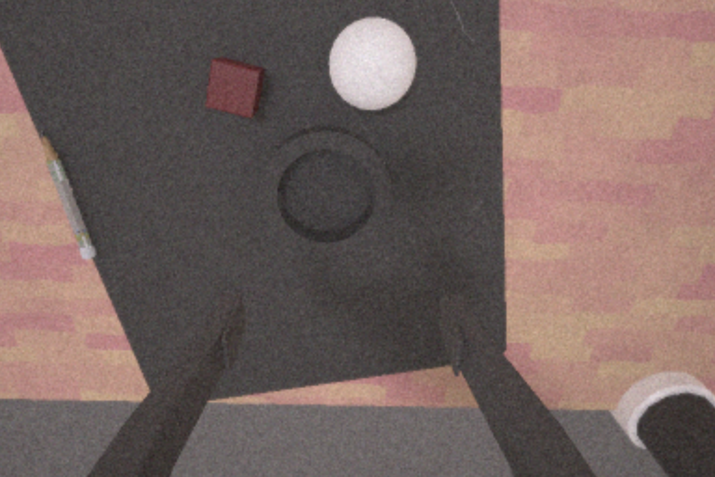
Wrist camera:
How far up or down in the gripper frame must the TCP shift to be aligned with the ball? Measure in cm. Answer: up: 9.3
Please state the horizontal and vertical adjustment that aligns the gripper's axis with the cube. Measure in cm. Answer: left: 7.3, up: 7.6
gripper has to go right for the spot at pixel (239, 218)? Answer: no
What's the distance from my viewpoint to the pencil? Measure in cm. Answer: 35.3
Forward distance along the gripper's pointing direction, fingertips to the ball? Measure in cm. Answer: 12.5
